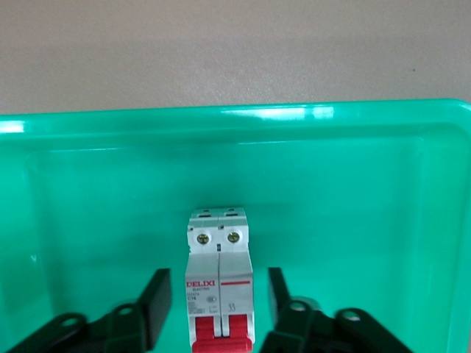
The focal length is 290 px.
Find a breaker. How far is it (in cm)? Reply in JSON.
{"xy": [219, 258], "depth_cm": 16.1}
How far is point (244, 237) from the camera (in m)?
0.166
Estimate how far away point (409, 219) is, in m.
0.212
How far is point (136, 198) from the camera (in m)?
0.201
